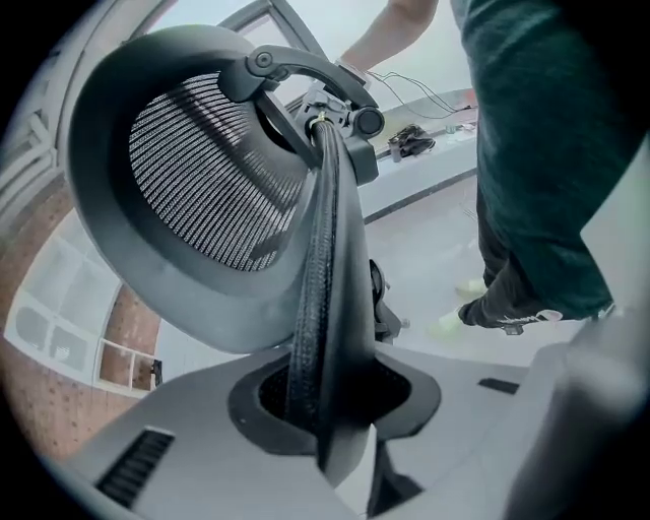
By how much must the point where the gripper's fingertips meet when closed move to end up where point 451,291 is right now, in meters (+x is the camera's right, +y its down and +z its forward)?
(0.810, 0.154, 0.722)

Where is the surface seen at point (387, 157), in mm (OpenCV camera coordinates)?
(511, -864, 1098)

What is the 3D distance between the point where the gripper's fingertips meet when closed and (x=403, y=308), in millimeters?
1030

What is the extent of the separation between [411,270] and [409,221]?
428 millimetres

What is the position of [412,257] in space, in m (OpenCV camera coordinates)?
(0.641, -0.022, 1.051)

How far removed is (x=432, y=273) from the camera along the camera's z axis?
0.942 meters

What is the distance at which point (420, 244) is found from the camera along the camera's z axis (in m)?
1.055

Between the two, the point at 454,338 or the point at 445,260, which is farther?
the point at 445,260

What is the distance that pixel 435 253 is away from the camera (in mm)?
976

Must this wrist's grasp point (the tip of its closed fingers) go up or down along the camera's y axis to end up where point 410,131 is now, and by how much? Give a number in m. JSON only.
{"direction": "up", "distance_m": 1.072}

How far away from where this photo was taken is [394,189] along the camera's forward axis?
1.101 meters

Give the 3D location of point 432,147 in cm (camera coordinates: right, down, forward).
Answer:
(84.4, -90.4, 91.6)

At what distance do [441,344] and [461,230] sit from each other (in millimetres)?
827

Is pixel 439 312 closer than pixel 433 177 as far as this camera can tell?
Yes

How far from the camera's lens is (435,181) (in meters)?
1.044

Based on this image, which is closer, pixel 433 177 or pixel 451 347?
pixel 451 347

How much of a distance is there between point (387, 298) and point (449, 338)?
0.492 meters

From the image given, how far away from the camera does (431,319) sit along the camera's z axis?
2.766ft

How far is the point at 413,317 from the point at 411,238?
0.600 metres

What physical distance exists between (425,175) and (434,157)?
0.509ft

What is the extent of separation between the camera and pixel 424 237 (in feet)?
3.476

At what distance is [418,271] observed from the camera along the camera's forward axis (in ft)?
3.259

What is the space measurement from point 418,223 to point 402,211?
0.632 ft

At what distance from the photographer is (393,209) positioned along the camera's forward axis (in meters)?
1.238
